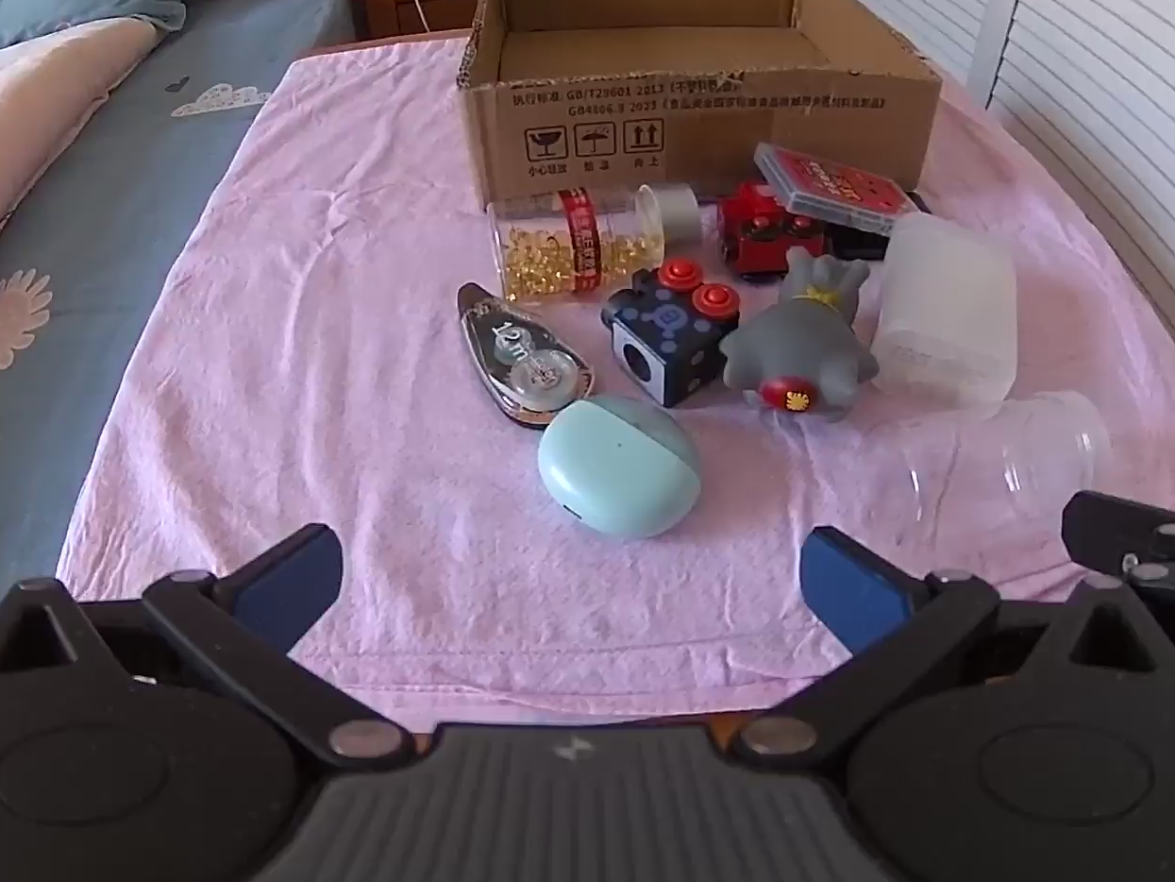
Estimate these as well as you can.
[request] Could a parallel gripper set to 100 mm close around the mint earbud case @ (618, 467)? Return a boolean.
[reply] True
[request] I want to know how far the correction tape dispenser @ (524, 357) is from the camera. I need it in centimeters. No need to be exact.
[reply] I'd say 29 cm.
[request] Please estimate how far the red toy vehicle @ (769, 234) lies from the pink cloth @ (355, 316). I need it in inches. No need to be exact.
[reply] About 8 in apart.
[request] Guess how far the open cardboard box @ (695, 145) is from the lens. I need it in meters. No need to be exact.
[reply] The depth is 0.34 m.
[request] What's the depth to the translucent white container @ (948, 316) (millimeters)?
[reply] I'd estimate 257 mm.
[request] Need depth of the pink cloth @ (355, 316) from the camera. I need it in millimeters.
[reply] I'd estimate 324 mm.
